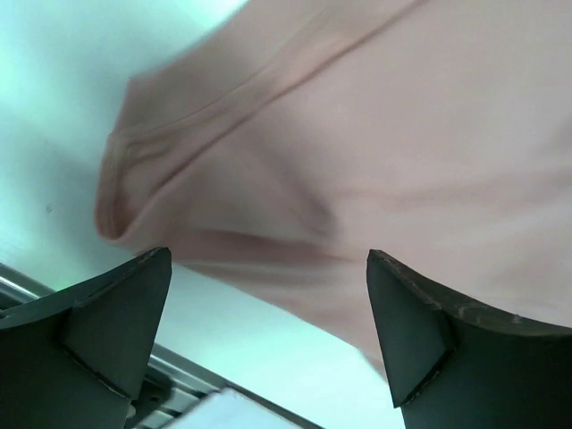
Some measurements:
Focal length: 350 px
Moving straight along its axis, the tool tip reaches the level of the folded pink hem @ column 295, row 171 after two inches.
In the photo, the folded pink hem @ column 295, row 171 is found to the right of the gripper.
